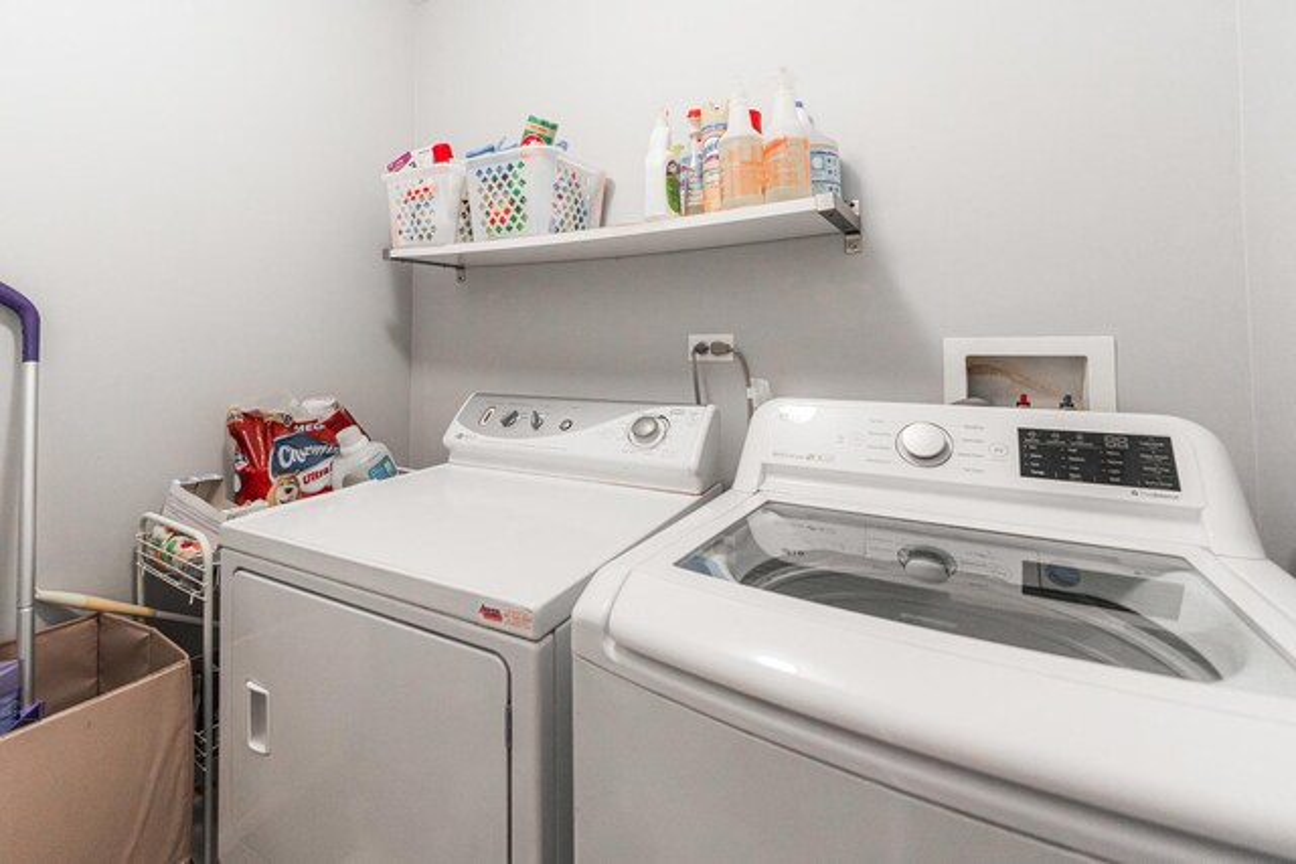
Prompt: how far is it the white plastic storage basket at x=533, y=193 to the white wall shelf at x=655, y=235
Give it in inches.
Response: I'd say 10.6 in.

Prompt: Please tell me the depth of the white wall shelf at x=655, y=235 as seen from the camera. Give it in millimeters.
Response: 1323 mm from the camera.

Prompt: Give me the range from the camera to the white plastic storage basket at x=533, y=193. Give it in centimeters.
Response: Close to 139.5 cm.

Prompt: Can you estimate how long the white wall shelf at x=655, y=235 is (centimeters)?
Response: Around 88.3 cm, longest side.

